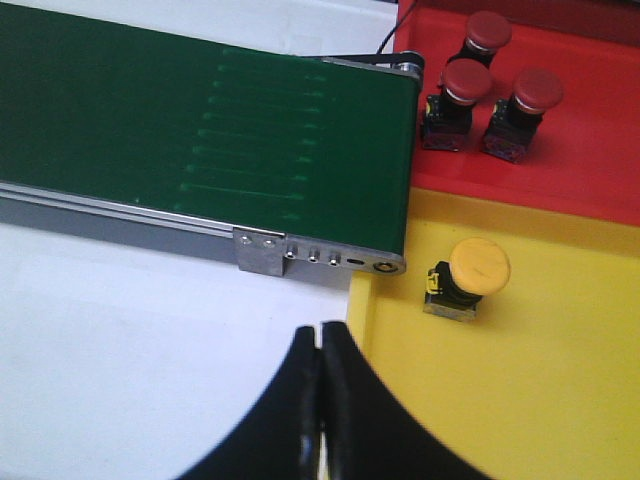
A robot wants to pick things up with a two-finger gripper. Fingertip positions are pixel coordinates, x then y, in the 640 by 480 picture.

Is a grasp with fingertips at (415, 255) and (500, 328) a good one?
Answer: Yes

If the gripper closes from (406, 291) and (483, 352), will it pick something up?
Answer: No

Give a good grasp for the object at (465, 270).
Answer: [[431, 250], [501, 312]]

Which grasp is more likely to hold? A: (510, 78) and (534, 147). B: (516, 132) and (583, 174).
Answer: A

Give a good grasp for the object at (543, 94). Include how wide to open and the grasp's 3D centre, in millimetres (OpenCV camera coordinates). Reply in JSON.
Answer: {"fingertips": [[490, 94], [556, 129]], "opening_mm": 59, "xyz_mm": [168, -95, 404]}

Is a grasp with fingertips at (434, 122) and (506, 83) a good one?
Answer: No

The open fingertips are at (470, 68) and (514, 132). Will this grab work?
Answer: No

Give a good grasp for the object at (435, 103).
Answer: [[416, 75], [495, 131]]

